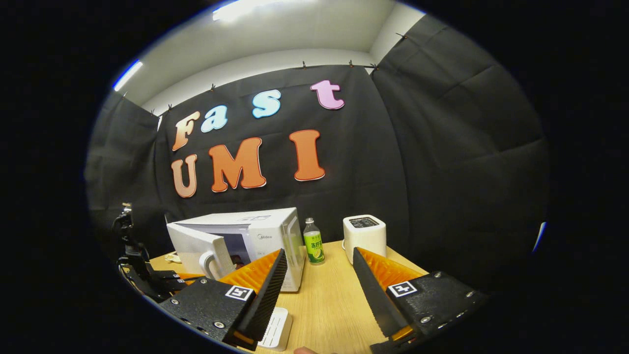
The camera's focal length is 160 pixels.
Between the white microwave at pixel (x=267, y=228) and the green-labelled bottle at pixel (x=313, y=243), the lens is nearest to the white microwave.
distance from the white microwave at pixel (x=267, y=228) to the white toaster at pixel (x=364, y=236) is roughly 10.5 inches
Measured in 3D, the distance from the green-labelled bottle at pixel (x=313, y=243) to the spot at pixel (x=290, y=211) is 5.9 inches.
The white toaster at pixel (x=364, y=236) appears at a camera distance of 15.9 inches.
Of the spot at pixel (x=338, y=278) and the spot at pixel (x=353, y=290), the camera is farther from the spot at pixel (x=338, y=278).
The distance from the spot at pixel (x=425, y=207) to the spot at pixel (x=373, y=183) is 12.3 inches.
Of the spot at pixel (x=290, y=211) and the spot at pixel (x=373, y=183), the one with the larger depth is the spot at pixel (x=373, y=183).
The vector from the spot at pixel (x=401, y=166) to the spot at pixel (x=353, y=290) has a length of 27.0 inches.
